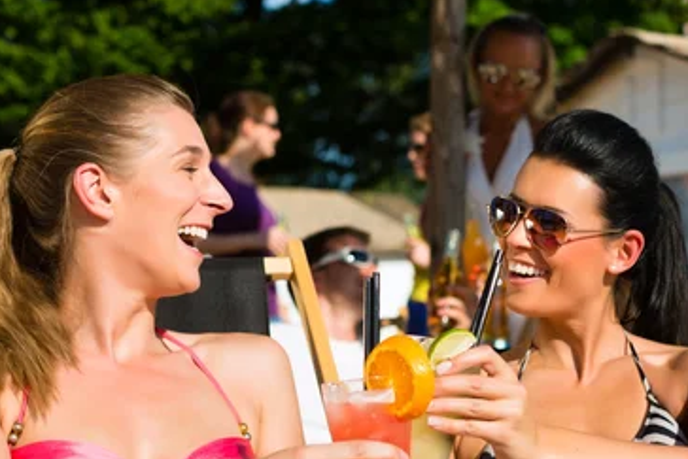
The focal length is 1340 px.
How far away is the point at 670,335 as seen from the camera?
9.63ft

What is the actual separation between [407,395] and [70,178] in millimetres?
842

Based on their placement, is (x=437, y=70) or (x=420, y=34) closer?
(x=437, y=70)

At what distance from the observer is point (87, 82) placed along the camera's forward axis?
258cm

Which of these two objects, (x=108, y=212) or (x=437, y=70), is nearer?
(x=108, y=212)

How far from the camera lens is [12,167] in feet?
8.57

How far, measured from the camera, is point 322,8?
23.4 m

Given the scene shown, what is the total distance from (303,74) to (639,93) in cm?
1176

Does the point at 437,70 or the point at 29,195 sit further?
the point at 437,70

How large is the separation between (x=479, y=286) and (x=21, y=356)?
2486 millimetres

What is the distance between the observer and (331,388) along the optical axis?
2091 mm

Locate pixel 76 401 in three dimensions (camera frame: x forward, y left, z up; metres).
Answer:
(2.41, 0.47, -0.30)

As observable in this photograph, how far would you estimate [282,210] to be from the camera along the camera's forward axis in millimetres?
29425

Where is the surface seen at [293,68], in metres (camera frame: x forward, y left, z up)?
(23.74, 0.87, 2.81)

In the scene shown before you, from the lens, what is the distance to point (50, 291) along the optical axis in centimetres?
258

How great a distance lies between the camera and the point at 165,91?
101 inches

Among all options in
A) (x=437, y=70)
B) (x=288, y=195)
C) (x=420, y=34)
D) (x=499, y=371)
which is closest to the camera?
(x=499, y=371)

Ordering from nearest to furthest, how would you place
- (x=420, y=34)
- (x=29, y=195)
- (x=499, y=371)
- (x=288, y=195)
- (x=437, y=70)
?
(x=499, y=371)
(x=29, y=195)
(x=437, y=70)
(x=420, y=34)
(x=288, y=195)

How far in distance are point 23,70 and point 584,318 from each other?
18817mm

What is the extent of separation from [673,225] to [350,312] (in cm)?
299

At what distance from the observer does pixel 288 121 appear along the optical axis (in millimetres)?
23127

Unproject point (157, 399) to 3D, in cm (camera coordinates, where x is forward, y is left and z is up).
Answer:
(248, 34, -31)

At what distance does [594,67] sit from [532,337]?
410 inches
